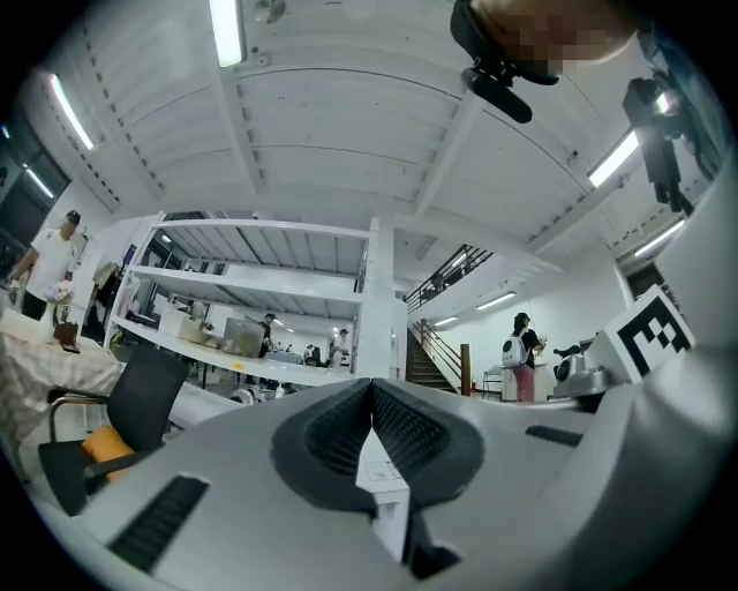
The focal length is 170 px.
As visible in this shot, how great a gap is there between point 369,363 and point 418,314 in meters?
4.78

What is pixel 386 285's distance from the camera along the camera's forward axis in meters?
1.42

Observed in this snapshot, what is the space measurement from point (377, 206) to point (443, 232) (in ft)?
2.73

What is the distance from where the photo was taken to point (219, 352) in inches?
31.16

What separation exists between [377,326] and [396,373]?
2.25m

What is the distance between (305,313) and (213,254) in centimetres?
108.8

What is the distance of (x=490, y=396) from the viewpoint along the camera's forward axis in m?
3.22

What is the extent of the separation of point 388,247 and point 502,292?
12.330 ft

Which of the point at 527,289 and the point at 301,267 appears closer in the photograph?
the point at 301,267

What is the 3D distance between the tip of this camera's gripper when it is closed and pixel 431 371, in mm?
4530

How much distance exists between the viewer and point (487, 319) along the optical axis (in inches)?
162.31

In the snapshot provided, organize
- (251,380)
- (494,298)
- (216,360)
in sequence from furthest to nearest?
(494,298) → (251,380) → (216,360)

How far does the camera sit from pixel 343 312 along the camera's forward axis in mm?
1229

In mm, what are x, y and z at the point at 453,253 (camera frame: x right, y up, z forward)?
(2270, 1114, 4347)

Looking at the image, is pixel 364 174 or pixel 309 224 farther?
pixel 364 174

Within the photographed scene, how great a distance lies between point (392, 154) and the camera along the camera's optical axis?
1.37 meters

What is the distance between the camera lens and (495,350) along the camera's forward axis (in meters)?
3.66

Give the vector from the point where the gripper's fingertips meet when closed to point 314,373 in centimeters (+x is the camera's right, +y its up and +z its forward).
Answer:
(-28.0, -33.6, 68.5)

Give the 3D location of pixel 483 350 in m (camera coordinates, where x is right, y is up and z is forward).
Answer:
(3.018, -1.470, 3.999)

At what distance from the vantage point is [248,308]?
4.309 feet

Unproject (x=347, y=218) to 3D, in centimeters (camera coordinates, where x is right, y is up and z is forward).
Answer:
(-24.0, 84.3, 182.9)

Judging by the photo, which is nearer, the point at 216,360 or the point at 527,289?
the point at 216,360

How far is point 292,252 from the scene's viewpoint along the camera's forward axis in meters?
1.26

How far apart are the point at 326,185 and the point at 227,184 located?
131.5 cm

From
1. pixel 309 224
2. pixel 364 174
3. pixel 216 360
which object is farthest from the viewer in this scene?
pixel 364 174

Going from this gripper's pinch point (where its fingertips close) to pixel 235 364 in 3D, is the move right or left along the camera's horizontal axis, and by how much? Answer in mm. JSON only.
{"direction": "left", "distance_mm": 622}

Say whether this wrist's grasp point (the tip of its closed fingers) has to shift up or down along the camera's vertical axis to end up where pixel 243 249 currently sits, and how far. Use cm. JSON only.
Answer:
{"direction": "up", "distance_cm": 42.5}
